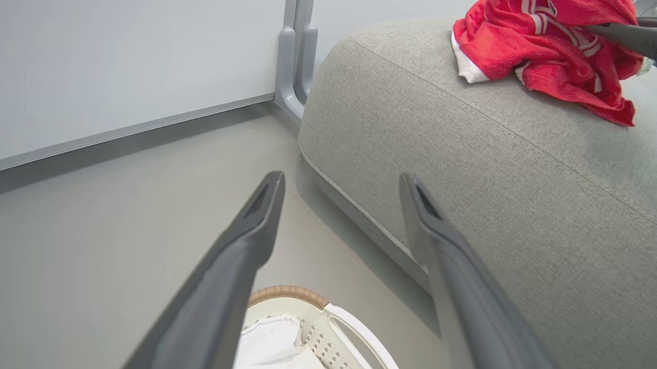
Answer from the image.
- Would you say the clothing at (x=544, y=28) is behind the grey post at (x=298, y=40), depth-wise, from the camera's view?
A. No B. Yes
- A.
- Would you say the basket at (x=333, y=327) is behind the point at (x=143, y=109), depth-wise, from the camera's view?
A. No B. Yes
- A.
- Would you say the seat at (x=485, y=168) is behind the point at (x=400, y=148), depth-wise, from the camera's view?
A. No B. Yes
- A.
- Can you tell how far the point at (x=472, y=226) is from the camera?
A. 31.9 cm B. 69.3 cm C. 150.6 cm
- A.
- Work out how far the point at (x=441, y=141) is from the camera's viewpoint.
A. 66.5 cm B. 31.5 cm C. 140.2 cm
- B.
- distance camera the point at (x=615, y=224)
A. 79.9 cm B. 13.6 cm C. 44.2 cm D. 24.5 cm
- D.
